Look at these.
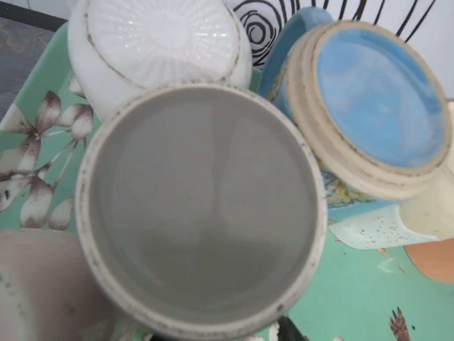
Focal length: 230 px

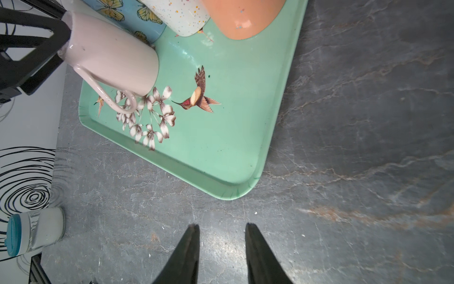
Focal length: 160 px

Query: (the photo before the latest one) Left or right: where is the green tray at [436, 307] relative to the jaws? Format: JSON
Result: {"value": "right"}
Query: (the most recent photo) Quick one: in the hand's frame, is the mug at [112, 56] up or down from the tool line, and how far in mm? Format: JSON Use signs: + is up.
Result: {"up_mm": 88}
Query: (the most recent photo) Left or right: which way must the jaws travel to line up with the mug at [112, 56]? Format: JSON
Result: {"value": "left"}
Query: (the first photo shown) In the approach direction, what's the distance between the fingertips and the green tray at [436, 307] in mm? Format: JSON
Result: {"value_mm": 83}
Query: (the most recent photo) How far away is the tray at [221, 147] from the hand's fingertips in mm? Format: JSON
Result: {"value_mm": 108}
